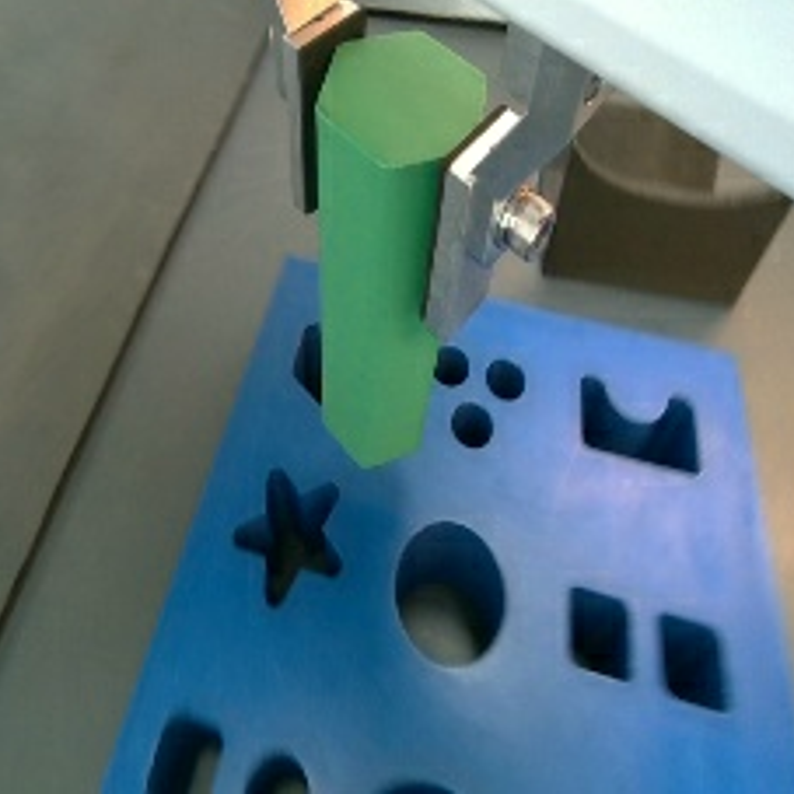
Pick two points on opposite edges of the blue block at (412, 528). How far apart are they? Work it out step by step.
True size ≈ 23.1 cm
Opposite edges: (194, 528), (760, 528)
Size in pixels = 760 - 194 = 566 px
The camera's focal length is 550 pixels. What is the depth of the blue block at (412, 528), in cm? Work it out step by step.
Depth = focal length * true size / size in pixels = 550 * 23.1 / 566 = 22.4 cm
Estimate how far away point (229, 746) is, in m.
0.187
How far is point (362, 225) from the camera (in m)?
0.130
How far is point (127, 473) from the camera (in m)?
0.296
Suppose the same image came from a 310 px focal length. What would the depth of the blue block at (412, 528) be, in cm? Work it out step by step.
Depth = focal length * true size / size in pixels = 310 * 23.1 / 566 = 12.7 cm
